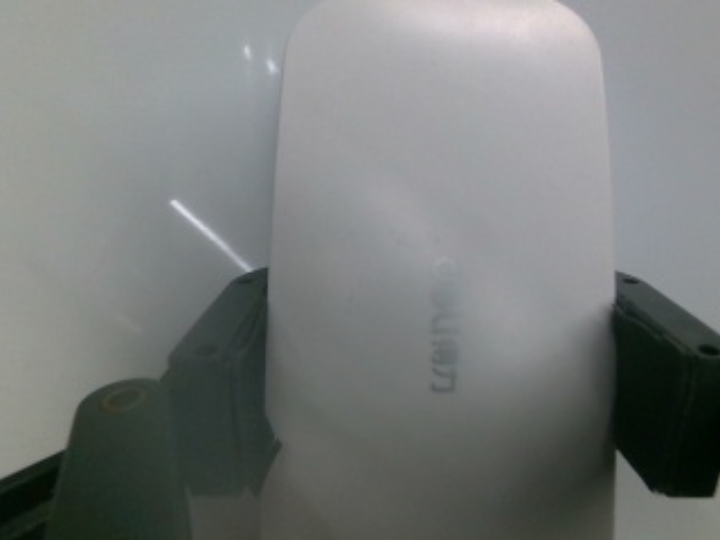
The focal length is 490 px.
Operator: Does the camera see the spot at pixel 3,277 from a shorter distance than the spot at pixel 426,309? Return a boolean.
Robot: False
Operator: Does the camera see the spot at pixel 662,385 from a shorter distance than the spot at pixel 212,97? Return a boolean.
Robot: True
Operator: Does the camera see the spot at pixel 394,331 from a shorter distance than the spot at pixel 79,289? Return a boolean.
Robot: True
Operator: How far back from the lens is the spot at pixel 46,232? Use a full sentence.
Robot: The depth of the spot at pixel 46,232 is 12.2 cm.
